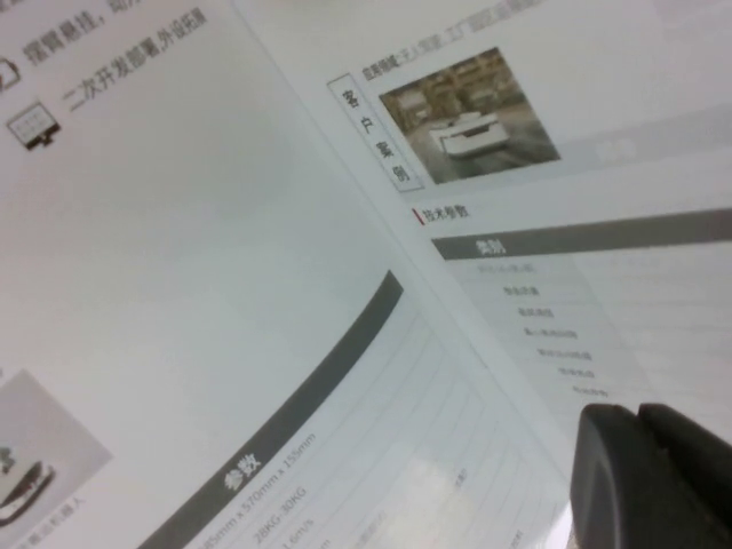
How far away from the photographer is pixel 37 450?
0.140m

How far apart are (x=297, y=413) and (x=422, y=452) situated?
4.4 centimetres

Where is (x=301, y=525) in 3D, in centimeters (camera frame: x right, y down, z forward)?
(-1.5, 6.1, 17.5)

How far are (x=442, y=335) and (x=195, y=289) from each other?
0.263ft

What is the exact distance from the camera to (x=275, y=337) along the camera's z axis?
17.3 centimetres

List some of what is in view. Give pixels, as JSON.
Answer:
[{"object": "white vehicle", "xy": [469, 133]}]

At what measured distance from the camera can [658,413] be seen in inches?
4.18

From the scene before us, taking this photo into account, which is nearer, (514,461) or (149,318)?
(149,318)

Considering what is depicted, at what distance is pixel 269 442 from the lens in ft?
0.559

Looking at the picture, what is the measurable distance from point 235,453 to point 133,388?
0.098 feet

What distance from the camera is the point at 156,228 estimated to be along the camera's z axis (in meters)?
0.155

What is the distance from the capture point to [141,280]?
152 mm

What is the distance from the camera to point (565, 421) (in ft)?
0.726

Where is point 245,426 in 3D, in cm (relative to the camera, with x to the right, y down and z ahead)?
(-2.8, 3.4, 16.7)

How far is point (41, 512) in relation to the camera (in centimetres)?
14.0

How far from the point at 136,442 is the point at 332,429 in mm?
51

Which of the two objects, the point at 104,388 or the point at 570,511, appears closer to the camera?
the point at 104,388
